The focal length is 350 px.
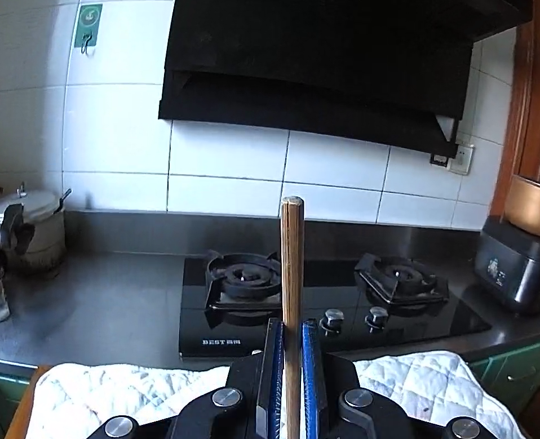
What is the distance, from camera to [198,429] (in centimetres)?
6.7

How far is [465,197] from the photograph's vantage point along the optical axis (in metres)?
1.14

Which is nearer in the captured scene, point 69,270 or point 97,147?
point 69,270

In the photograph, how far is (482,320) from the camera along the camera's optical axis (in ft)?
2.50

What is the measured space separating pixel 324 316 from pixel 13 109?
1.03 m

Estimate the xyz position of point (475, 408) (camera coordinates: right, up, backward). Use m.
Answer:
(0.335, -0.308, -0.436)

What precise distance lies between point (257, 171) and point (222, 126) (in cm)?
16.0

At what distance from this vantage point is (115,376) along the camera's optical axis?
0.46 metres

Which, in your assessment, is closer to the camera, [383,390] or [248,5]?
[383,390]

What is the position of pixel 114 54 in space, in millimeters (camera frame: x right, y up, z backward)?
(-430, 454, -807)

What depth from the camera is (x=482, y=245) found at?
0.92 meters

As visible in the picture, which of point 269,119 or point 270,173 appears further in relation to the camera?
point 270,173

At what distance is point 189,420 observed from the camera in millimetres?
70

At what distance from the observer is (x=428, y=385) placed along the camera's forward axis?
0.50 m

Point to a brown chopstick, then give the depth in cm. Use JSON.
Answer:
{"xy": [292, 260], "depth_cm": 11.0}

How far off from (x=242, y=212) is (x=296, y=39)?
506 millimetres

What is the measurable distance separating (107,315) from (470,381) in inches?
28.40

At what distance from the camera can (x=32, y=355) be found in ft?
1.58
